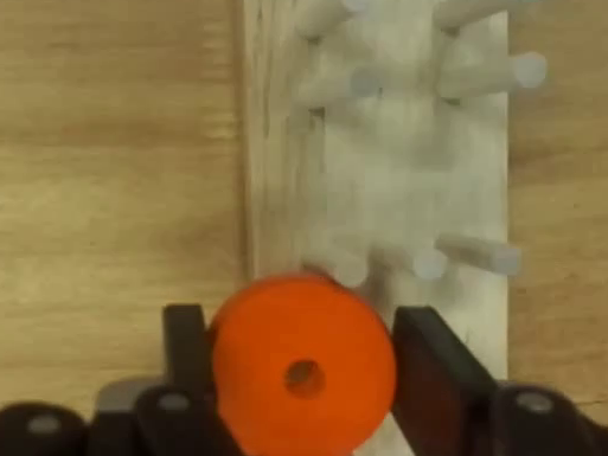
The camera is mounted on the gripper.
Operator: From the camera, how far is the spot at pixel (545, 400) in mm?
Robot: 134 millimetres
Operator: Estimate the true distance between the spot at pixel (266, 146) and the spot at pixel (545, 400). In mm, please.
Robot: 80 millimetres
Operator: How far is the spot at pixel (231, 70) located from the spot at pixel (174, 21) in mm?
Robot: 16 millimetres
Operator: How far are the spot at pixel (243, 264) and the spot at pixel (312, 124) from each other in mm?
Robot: 34 millimetres
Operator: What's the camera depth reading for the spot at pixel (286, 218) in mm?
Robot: 190 millimetres
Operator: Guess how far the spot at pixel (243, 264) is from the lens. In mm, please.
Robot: 195 millimetres
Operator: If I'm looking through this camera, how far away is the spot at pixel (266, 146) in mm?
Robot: 187 millimetres
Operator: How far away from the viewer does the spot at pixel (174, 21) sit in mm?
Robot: 186 millimetres
